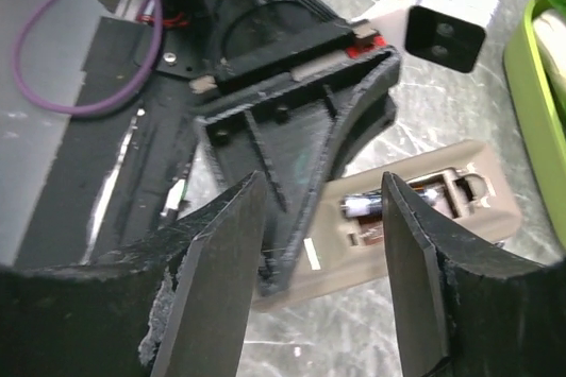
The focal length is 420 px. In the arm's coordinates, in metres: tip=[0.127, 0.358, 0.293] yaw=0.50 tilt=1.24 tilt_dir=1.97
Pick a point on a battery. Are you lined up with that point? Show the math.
Battery: pixel (365, 204)
Going straight down, the gripper lands at: (307, 199)
Gap right in the image ~ 0.027 m
Gap up in the image ~ 0.000 m
Image right, in the arm's axes = (cos(yaw), sin(yaw)) = (cos(0.50), sin(0.50)) = (0.878, 0.479)
Image up, in the arm's axes = (-sin(yaw), cos(yaw)) = (-0.479, 0.878)
Move = gap right * image right + gap up * image up = 0.027 * (0.878, 0.479) + 0.000 * (-0.479, 0.878) = (0.024, 0.013) m
New position = tip + move = (0.127, 0.358) + (0.024, 0.013) = (0.151, 0.371) m
Distance to move = sqrt(0.024**2 + 0.013**2) = 0.027 m
Lined up (within 0.02 m)? 0.027 >= 0.02, so no
